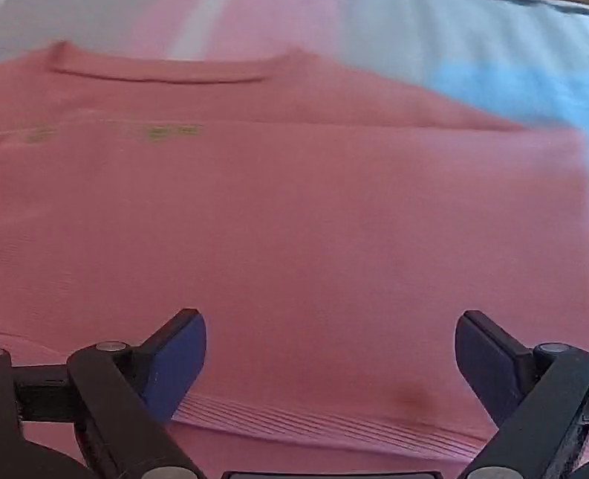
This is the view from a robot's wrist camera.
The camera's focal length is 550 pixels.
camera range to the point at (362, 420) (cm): 18.8
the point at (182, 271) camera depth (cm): 23.4
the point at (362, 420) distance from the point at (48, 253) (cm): 15.6
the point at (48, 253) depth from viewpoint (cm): 24.0
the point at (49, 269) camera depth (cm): 23.4
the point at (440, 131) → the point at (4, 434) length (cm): 27.1
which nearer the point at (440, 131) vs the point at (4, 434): point at (4, 434)
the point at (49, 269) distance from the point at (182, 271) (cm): 6.3
